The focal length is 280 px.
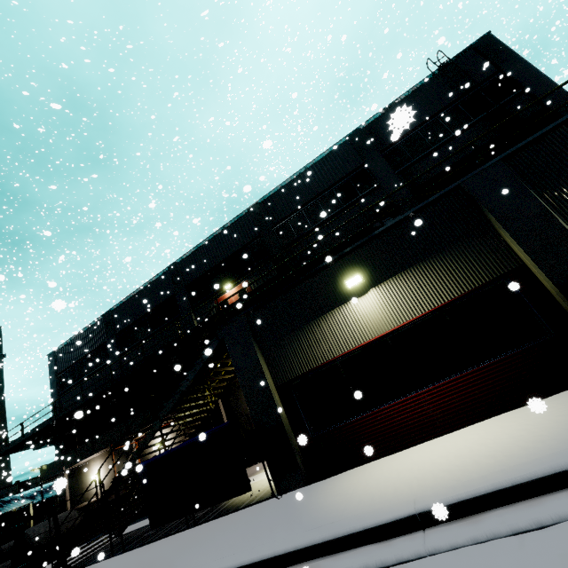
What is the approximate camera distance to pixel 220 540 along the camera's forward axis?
5879mm

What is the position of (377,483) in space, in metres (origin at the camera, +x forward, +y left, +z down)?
(5.11, -1.68, 3.58)

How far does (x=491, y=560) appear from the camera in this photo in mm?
2736

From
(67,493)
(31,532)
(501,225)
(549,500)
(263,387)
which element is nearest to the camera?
(549,500)

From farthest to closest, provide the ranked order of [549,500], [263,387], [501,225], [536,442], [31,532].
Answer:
[31,532] > [263,387] > [501,225] > [536,442] > [549,500]

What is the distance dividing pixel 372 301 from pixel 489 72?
16.6m

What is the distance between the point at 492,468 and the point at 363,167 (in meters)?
16.7

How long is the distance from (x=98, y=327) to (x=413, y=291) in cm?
2638

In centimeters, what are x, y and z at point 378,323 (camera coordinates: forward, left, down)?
(754, -251, 105)

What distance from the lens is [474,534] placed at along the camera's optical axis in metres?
3.06

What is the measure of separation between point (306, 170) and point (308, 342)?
560 inches

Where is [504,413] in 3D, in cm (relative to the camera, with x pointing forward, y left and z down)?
(609, -473, 277)

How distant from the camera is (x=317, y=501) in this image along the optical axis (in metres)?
5.52

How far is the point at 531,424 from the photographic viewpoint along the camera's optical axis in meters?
4.58

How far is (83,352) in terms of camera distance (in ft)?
81.8

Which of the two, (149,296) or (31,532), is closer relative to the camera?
(31,532)

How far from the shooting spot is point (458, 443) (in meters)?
5.21

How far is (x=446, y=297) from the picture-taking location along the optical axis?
699cm

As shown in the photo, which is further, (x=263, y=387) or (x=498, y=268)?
(x=263, y=387)

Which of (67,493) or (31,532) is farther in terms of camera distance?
(67,493)

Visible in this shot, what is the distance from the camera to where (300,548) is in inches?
161

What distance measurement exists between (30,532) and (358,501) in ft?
66.0

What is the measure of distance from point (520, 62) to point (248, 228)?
17.3 meters
